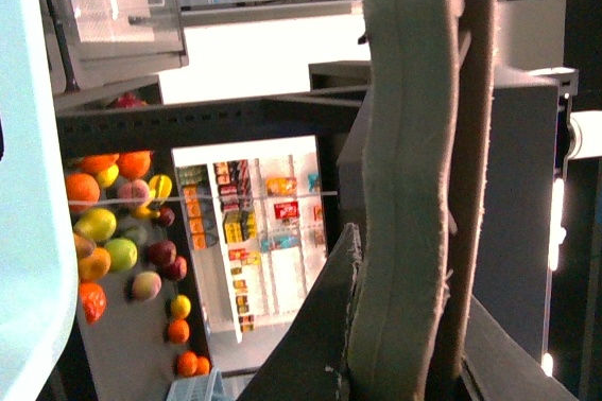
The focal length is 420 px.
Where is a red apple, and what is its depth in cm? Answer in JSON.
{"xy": [161, 253], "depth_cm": 131.2}
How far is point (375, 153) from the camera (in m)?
0.07
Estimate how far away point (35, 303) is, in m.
0.19
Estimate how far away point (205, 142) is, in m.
0.66
